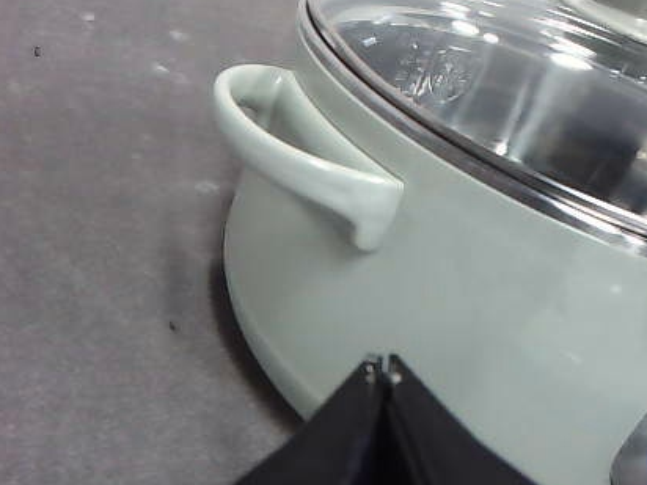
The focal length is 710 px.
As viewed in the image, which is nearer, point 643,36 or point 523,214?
point 523,214

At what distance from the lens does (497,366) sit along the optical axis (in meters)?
0.206

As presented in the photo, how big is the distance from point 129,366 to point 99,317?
2.8cm

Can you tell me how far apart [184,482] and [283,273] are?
3.11 inches

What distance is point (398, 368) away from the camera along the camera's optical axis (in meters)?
0.124

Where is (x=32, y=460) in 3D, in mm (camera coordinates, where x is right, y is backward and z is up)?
(-95, -244, -72)

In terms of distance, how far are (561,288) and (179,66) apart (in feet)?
1.279

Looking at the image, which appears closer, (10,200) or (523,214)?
(523,214)

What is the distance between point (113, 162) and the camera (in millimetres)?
395

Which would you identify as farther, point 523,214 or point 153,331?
point 153,331

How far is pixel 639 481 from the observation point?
21.5 cm

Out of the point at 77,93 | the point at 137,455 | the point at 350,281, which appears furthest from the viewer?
the point at 77,93

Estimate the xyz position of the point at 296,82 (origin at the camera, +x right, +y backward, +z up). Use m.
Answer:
(-0.009, -0.238, 0.053)

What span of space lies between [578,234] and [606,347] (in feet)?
0.119

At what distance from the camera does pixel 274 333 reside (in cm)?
26.1

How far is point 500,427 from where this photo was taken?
0.214 m

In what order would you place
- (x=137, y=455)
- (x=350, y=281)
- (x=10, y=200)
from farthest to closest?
(x=10, y=200), (x=137, y=455), (x=350, y=281)

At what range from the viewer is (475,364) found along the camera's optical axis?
20.9 centimetres

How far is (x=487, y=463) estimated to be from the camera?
0.089m

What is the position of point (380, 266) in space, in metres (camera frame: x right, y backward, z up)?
(0.017, -0.214, -0.007)

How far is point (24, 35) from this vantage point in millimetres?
488

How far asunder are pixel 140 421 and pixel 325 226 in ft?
0.348
